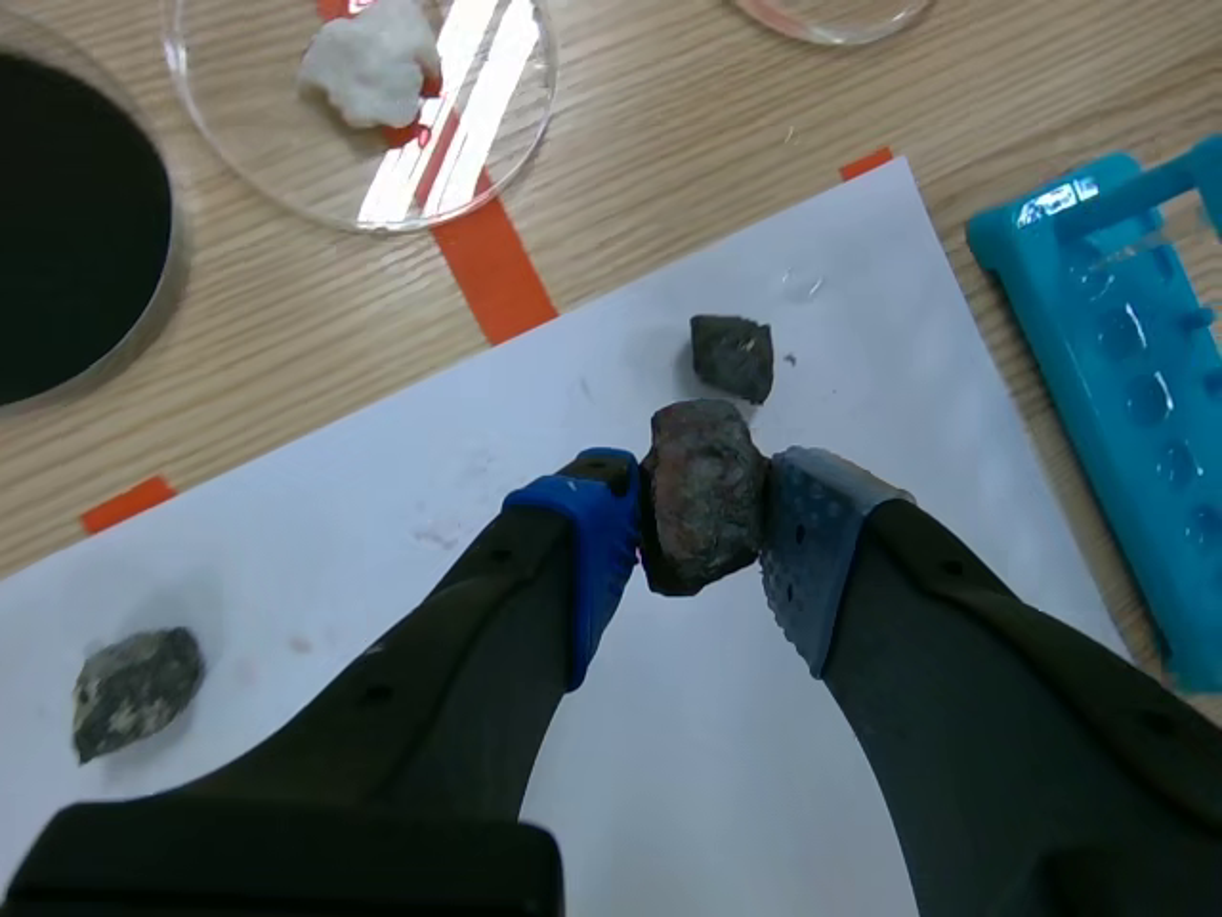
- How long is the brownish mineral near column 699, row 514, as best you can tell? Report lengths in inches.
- 1.4 inches.
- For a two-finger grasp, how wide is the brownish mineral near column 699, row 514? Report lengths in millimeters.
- 23 millimeters.
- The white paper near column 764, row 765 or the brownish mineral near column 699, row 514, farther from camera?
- The white paper.
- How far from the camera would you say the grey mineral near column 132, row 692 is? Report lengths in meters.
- 0.148 meters.
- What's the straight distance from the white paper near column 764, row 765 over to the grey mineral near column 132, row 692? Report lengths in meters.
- 0.150 meters.
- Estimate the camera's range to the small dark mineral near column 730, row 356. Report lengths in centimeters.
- 18.8 centimeters.
